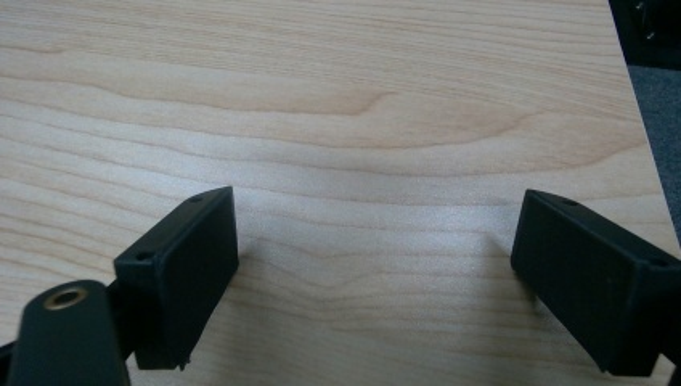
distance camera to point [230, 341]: 0.09 m
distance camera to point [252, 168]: 0.12 m
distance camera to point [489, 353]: 0.09 m
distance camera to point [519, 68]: 0.13 m
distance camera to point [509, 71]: 0.13 m
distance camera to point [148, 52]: 0.14 m
